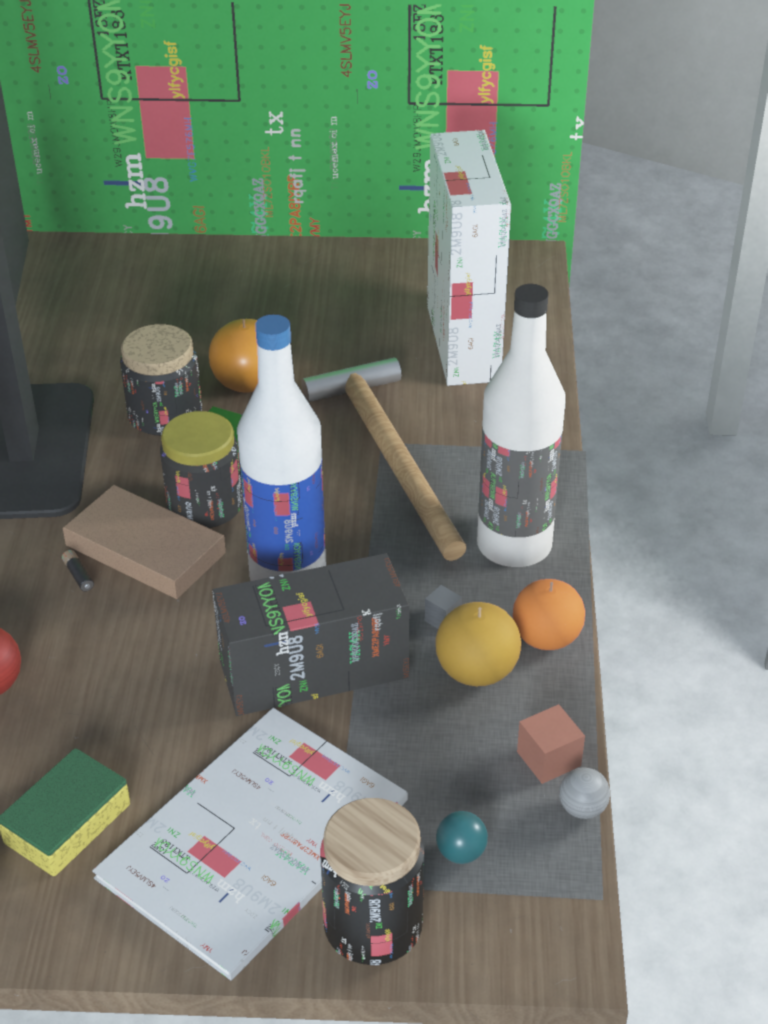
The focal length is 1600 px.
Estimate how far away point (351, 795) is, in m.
1.37
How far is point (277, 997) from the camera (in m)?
1.24
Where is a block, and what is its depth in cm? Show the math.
Position in the image: (440, 605)
Endpoints: (425, 619), (452, 592)
Size in the image = √((452 − 425)² + (619 − 592)²) = 38 px
Physical size ≈ 3.8 cm
Distance = focal length × physical size / size in the image = 1600 × 3.8 / 38 = 160.0 cm
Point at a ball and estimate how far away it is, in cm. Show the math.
Position in the image: (461, 837)
Endpoints: (462, 811), (462, 863)
Size in the image = 863 − 811 = 52 px
Physical size ≈ 4.2 cm
Distance = focal length × physical size / size in the image = 1600 × 4.2 / 52 = 129.2 cm
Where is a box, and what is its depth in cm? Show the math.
Position in the image: (312, 633)
Endpoints: (219, 653), (408, 611)
Size in the image = √((408 − 219)² + (653 − 611)²) = 194 px
Physical size ≈ 17.5 cm
Distance = focal length × physical size / size in the image = 1600 × 17.5 / 194 = 144.3 cm
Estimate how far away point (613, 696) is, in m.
2.54
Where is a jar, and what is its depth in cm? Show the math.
Position in the image: (159, 376)
Endpoints: (123, 385), (198, 374)
Size in the image = √((198 − 123)² + (385 − 374)²) = 76 px
Physical size ≈ 8.1 cm
Distance = focal length × physical size / size in the image = 1600 × 8.1 / 76 = 170.5 cm
